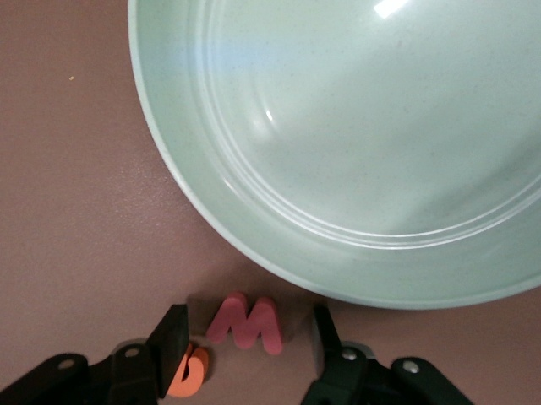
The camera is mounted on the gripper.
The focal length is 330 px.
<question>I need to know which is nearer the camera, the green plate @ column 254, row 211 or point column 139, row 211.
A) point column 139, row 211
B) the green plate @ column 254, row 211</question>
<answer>B</answer>
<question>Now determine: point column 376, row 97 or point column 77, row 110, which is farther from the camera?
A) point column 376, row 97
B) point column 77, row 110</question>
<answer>B</answer>
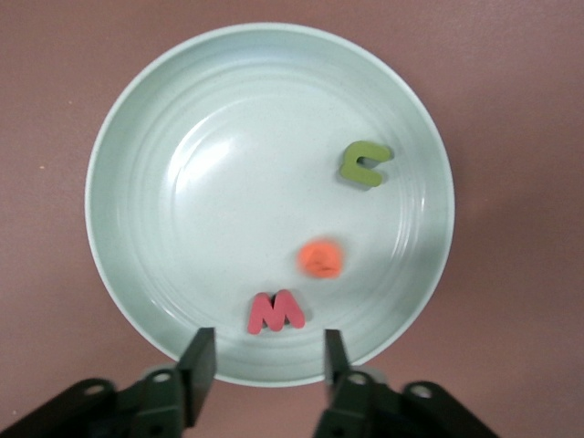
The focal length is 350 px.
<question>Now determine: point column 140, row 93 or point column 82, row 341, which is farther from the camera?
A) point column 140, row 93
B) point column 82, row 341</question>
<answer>B</answer>
